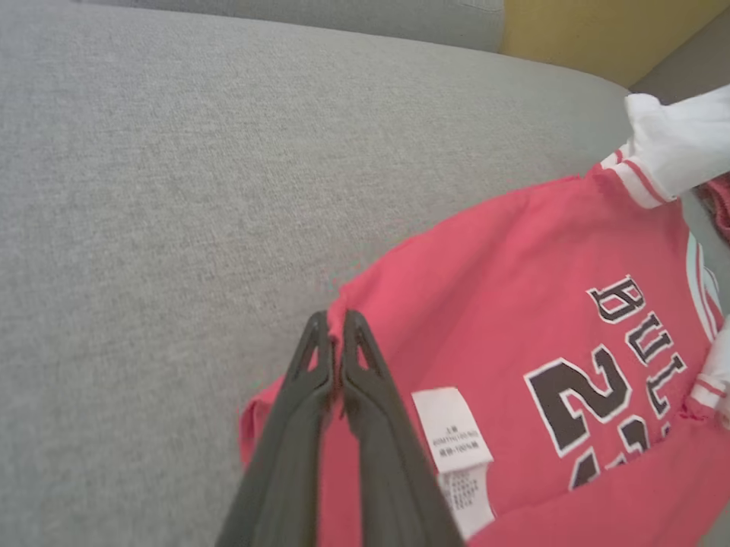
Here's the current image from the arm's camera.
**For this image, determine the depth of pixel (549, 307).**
Pixel (549, 307) is at a depth of 226 millimetres.

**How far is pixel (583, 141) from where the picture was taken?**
In camera coordinates, pixel (583, 141) has a depth of 358 millimetres.

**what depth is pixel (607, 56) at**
From where the picture was taken, pixel (607, 56) is about 633 millimetres away.

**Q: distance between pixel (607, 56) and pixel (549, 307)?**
distance from pixel (607, 56) to pixel (549, 307) is roughly 622 millimetres

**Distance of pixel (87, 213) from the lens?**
The camera sees pixel (87, 213) at a depth of 143 millimetres.

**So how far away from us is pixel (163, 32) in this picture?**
The camera is separated from pixel (163, 32) by 215 millimetres.

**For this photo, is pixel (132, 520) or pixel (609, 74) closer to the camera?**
Depth-wise, of pixel (132, 520) and pixel (609, 74), the nearer is pixel (132, 520).

